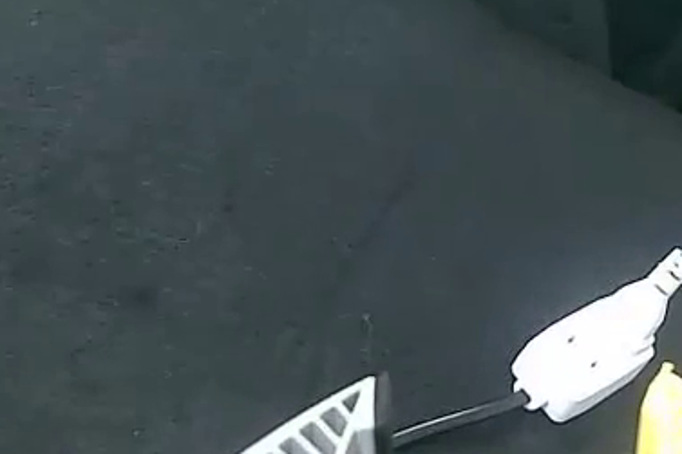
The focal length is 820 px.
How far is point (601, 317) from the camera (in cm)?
29.1
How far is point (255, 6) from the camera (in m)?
0.386
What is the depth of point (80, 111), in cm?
31.1
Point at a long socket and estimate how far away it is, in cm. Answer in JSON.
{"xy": [592, 353], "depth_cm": 28.7}
